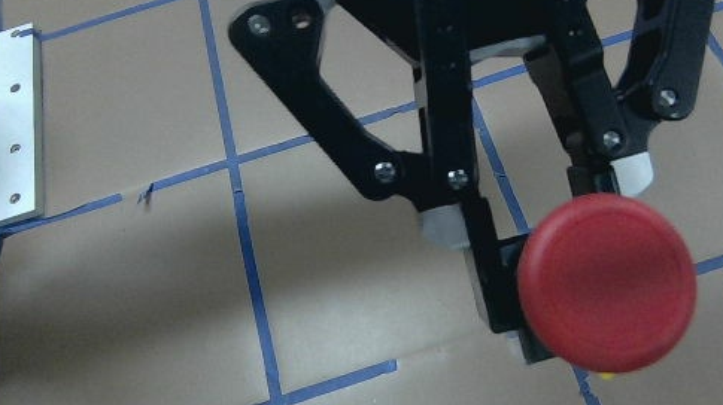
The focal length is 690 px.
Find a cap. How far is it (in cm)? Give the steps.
Pixel: (608, 285)
Opposite edges: (542, 219), (671, 348)
Apparent size = sqrt((671 - 542)^2 + (348 - 219)^2) = 182 px
Real size: about 4.0 cm
Depth = focal length * real size / apparent size = 690 * 4.0 / 182 = 15.2 cm
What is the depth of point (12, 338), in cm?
61.8
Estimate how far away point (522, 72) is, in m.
0.68
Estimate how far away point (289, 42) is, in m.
0.18
